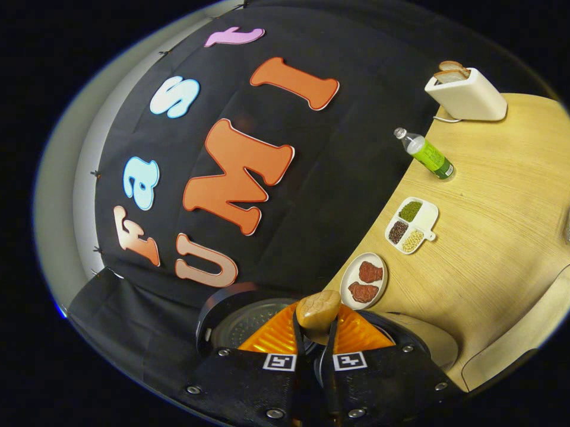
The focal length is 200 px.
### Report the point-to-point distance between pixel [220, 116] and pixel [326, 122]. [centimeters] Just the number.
36.1

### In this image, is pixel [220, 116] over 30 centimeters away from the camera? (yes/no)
yes

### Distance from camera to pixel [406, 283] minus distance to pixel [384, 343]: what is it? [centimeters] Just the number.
30.6

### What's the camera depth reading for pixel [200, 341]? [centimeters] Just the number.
17.9

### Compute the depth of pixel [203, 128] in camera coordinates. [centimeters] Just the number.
55.7

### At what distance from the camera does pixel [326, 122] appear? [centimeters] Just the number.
54.6

